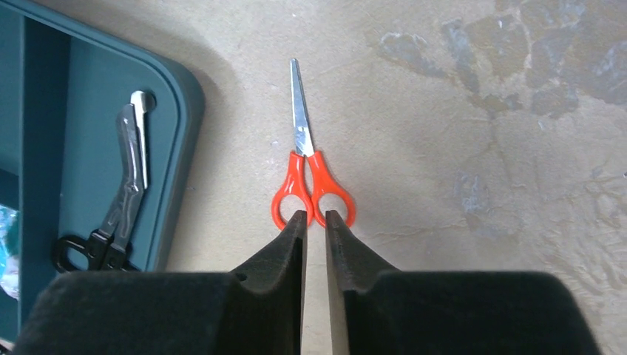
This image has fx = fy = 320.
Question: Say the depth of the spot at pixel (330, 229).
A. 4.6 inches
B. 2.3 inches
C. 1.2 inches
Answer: A

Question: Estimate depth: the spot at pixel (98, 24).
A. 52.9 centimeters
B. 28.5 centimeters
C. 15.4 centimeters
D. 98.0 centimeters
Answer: C

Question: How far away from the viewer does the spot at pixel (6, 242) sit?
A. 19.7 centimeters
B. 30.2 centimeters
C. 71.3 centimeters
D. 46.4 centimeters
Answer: A

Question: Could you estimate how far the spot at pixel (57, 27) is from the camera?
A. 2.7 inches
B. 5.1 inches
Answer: B

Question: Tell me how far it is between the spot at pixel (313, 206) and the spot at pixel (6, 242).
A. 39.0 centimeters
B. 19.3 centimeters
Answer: B

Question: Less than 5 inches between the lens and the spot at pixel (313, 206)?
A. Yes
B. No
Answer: B

